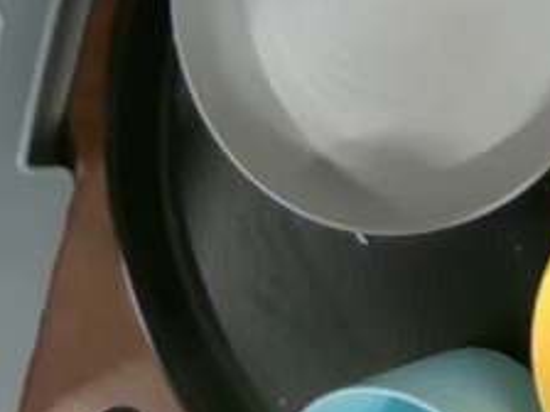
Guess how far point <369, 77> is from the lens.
The z-distance from the camera to point <369, 77> is 30.6 cm.
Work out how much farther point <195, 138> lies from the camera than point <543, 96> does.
Along the optical axis, point <195, 138> is offset behind point <543, 96> by 9.5 cm.
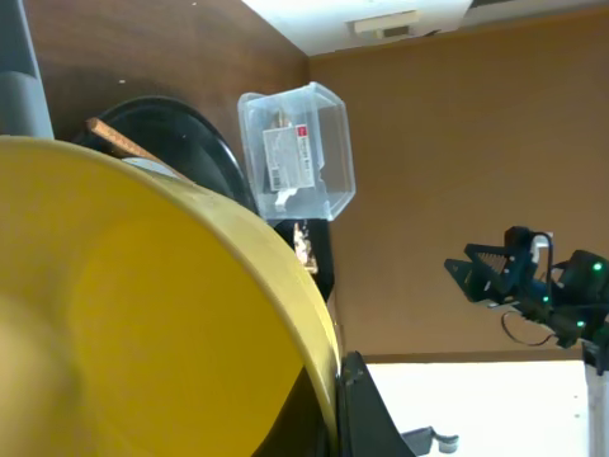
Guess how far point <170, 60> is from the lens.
The z-distance from the camera to point <170, 60> is 40.3 cm.
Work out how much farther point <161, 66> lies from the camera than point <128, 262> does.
Along the optical axis, point <161, 66> is offset behind point <128, 262> by 25.1 cm.
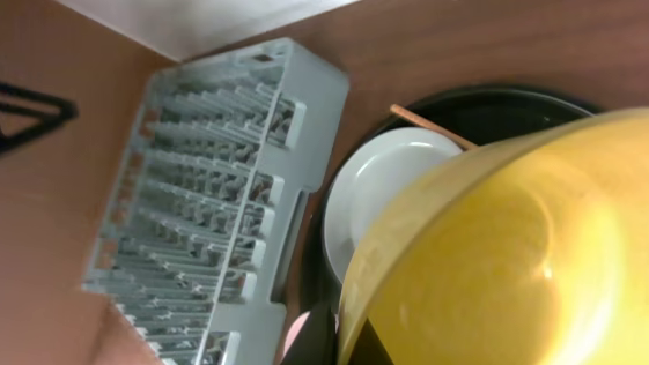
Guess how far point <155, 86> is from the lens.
The z-distance from the camera to point <155, 86> is 90.9 cm.
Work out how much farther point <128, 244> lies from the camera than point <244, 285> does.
Along the optical axis, point <128, 244> is offset behind point <244, 285> by 34.0 cm.
